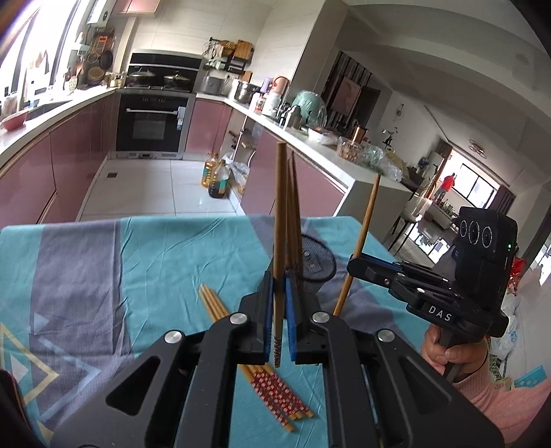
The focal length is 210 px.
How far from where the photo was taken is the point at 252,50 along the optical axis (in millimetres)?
2112

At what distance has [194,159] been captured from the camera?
7.566 feet

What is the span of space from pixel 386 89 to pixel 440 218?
3.081 metres

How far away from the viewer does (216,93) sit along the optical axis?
201.2 cm

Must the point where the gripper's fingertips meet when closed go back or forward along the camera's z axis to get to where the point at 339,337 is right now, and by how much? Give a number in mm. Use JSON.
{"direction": "back", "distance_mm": 65}

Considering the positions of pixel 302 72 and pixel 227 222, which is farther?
pixel 302 72

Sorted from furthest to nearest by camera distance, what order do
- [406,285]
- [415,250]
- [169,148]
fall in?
[415,250] > [169,148] > [406,285]

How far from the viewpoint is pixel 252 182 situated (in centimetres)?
150.8

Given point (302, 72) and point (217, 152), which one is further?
point (217, 152)

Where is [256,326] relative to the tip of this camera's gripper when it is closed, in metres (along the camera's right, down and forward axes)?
(-0.008, 0.007, -0.054)

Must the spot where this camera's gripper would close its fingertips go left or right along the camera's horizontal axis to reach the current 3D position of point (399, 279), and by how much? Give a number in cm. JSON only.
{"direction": "right", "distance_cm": 10.3}

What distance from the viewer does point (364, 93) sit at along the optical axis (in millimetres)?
3414

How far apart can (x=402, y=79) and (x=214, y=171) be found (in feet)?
12.423

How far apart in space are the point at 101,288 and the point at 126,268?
0.054 metres

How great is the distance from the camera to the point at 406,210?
205.4 cm

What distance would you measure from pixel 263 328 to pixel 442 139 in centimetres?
674.0

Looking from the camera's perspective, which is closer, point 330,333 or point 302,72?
point 330,333

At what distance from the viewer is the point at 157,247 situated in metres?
0.305

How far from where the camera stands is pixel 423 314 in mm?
120

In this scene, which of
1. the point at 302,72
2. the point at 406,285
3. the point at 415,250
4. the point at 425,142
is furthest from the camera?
the point at 425,142

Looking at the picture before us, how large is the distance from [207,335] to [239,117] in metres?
1.994

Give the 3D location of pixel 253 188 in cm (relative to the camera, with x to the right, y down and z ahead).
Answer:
(-16.7, -24.1, 149.2)

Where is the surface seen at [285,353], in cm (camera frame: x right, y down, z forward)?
(1.0, 16.6, 23.3)

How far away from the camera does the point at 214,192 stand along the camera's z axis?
1.825 metres

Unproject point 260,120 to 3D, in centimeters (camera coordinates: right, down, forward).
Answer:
(-11.6, -70.0, 133.3)

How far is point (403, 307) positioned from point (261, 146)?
1277 millimetres

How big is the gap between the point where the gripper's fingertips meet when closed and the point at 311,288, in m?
0.138
